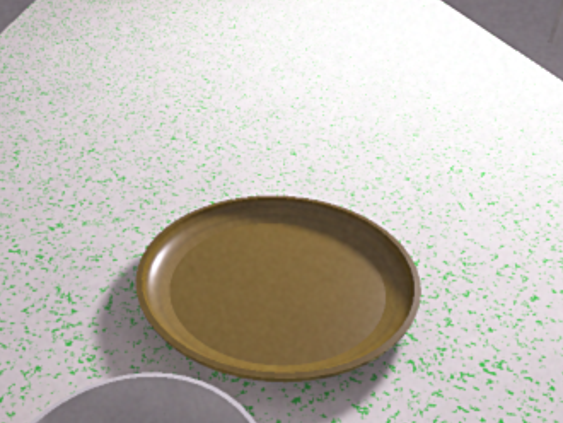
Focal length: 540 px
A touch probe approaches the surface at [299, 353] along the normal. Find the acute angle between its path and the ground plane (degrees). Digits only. 90
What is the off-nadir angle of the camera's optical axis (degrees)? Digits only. 57
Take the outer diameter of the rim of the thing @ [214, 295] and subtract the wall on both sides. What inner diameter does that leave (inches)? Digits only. 6.8
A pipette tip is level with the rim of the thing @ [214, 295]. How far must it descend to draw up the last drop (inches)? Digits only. 0.5
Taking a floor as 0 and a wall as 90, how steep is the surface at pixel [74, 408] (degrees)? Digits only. 89
